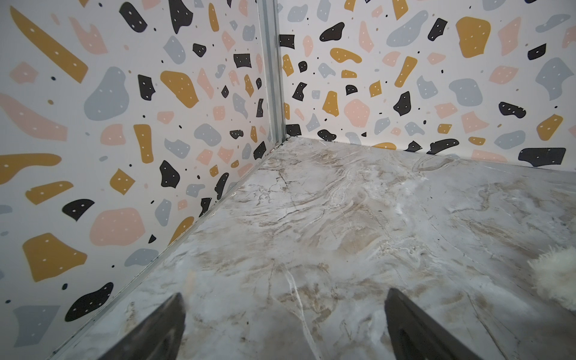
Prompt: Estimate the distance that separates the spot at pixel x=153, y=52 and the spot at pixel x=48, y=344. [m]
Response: 0.346 m

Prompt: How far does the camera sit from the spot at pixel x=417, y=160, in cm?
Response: 39.5 cm

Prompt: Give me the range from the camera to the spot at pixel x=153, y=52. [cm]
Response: 27.3 cm

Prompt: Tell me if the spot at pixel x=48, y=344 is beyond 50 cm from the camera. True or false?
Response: false

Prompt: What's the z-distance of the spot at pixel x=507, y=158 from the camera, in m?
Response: 0.392 m

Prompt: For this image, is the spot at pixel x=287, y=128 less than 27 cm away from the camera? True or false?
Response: false

